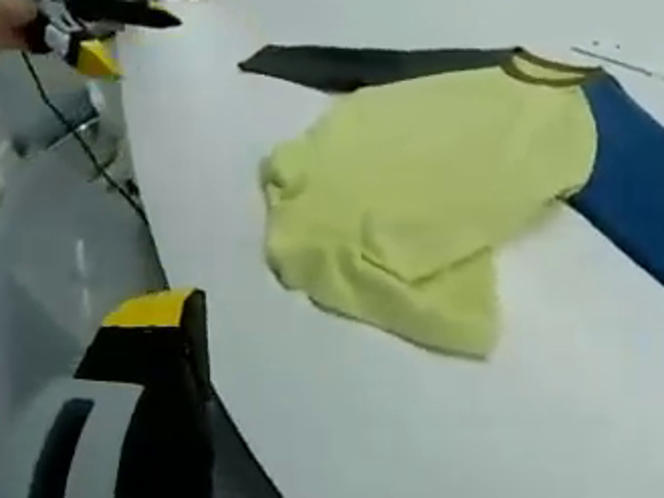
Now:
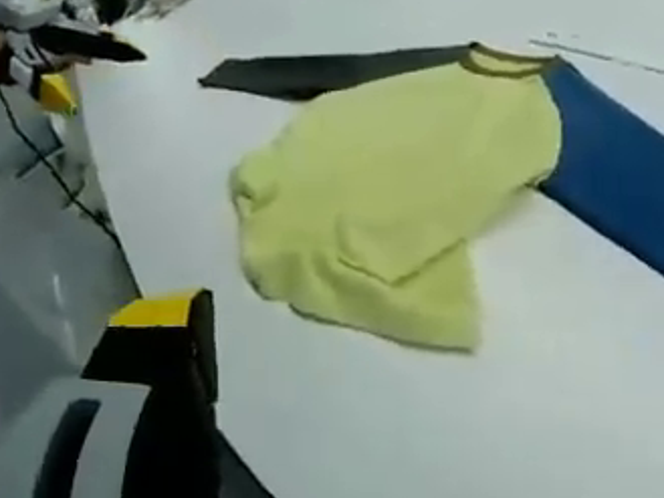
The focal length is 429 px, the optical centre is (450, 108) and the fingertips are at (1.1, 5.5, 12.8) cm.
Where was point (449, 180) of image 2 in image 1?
[480, 185]
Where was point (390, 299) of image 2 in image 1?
[408, 299]
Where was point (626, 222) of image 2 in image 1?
[651, 243]
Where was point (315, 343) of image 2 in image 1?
[331, 337]
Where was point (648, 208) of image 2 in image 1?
out of view
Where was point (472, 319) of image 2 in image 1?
[490, 328]
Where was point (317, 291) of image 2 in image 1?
[339, 286]
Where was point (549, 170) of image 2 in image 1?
[581, 183]
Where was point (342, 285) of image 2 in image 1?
[360, 280]
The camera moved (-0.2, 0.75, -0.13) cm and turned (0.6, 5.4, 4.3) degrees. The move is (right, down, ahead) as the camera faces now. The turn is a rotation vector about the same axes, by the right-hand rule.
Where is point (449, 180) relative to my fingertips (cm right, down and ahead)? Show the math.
Same point in image 1: (480, 185)
Lens distortion: small
Corrected for the turn = (480, 185) rotated by (-0.6, -5.4, -4.3) degrees = (445, 188)
Shift in y = 188 - 180 = 8 px, too small to triangulate
Depth by eye ≈ 37.8 cm
Right of the camera = (x - centre x) * depth / focal length = (449 - 450) * 37.8 / 429 = -0.1 cm
Down from the camera = (y - centre y) * depth / focal length = (180 - 108) * 37.8 / 429 = 6.3 cm
From the fingertips = (right, down, depth) - fingertips = (-0.1, 6.3, 37.8) - (1.1, 5.5, 12.8) = (-1.2, 0.8, 25.0) cm
If I closed now, would that point be between the fingertips? no
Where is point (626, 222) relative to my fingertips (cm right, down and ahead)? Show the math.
Same point in image 1: (651, 243)
Lens distortion: too large to triangulate
Depth by eye ≈ 30.9 cm
Right of the camera ≈ 13.9 cm
Down from the camera ≈ 9.0 cm
From the fingertips = (right, down, depth) - fingertips = (13.9, 9.0, 30.9) - (1.1, 5.5, 12.8) = (12.8, 3.5, 18.1) cm
If I closed now, would that point be between the fingertips? no
